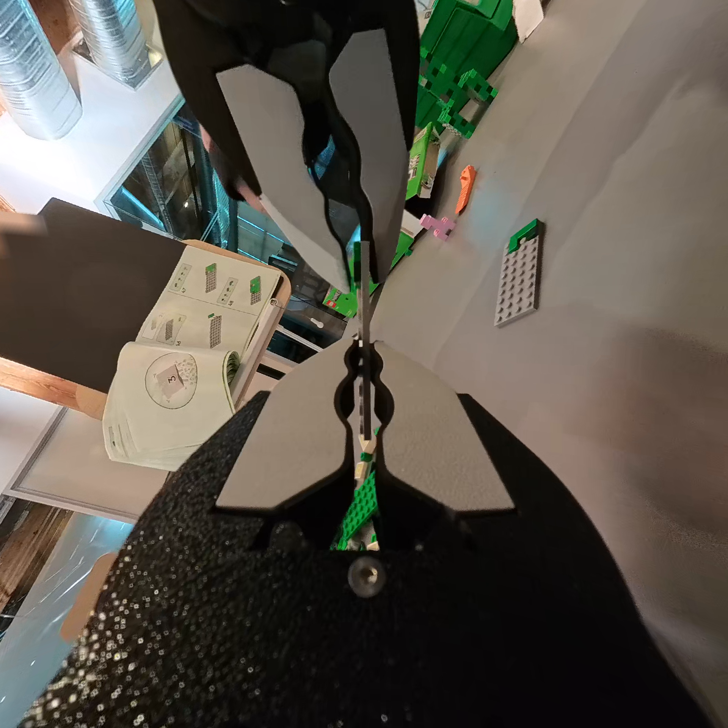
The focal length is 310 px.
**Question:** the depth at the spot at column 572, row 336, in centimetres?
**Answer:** Approximately 16.4 cm

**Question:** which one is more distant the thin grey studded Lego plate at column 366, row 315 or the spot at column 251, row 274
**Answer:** The spot at column 251, row 274

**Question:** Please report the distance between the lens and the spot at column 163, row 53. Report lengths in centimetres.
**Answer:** Approximately 269.4 cm

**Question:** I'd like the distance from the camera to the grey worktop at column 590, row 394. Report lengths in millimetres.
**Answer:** Approximately 142 mm

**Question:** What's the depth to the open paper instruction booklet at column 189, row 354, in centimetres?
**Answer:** Approximately 43.9 cm

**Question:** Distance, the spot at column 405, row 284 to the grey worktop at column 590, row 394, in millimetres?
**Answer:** Approximately 348 mm

